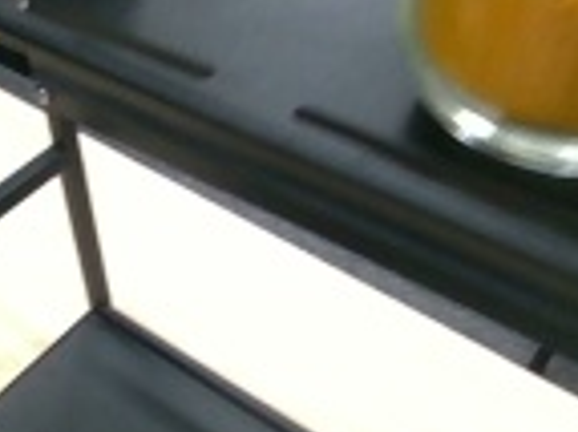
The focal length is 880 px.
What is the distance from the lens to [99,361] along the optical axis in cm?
45.9

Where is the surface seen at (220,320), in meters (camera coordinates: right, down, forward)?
(-0.039, 0.058, 0.488)

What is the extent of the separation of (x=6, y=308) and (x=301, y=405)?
179 mm

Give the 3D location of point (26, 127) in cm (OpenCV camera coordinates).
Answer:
(-18.8, -6.4, 61.5)

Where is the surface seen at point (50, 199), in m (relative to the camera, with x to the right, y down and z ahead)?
(-0.156, -0.011, 0.564)

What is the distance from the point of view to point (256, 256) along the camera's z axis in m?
0.526

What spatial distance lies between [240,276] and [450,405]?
13.9 centimetres

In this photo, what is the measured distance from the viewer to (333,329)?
0.488m

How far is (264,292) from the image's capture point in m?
0.506

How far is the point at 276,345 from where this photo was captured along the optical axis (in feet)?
1.571

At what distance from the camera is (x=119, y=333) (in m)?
0.473

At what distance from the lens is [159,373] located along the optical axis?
1.488ft

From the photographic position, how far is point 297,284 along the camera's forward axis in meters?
0.510

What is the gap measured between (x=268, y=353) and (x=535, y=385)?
0.138 m

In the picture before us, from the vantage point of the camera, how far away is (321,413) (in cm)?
44.7
